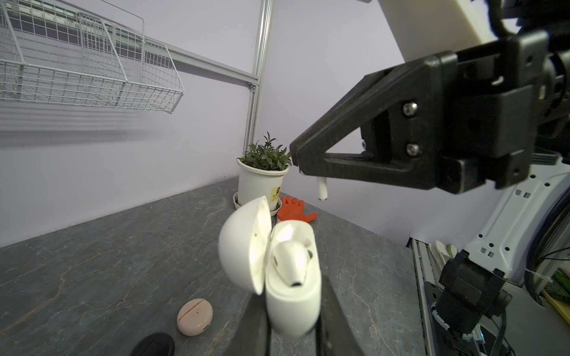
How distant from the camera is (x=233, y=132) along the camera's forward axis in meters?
0.841

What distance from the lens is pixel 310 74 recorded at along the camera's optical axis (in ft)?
2.499

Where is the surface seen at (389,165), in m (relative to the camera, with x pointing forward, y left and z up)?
(0.121, -0.061, 0.006)

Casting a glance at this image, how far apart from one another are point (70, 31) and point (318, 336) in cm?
58.6

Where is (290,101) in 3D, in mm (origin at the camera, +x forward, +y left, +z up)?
(819, -7, 282)

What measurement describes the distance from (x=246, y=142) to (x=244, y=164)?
0.366m

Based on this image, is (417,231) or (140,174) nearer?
(140,174)

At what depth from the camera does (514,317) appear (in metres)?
0.457

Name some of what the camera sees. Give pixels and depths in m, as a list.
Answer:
- black round case [152,344]: 0.259 m

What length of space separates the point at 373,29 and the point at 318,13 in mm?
206

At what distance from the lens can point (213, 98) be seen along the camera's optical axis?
701 mm

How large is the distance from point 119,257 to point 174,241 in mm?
96

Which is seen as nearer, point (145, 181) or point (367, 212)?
point (145, 181)

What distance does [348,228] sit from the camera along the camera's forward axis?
66.9cm

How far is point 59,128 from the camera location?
0.407 meters

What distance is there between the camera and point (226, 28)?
2.143 ft

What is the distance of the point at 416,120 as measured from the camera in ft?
0.346

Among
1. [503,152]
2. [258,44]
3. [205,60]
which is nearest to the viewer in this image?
[503,152]
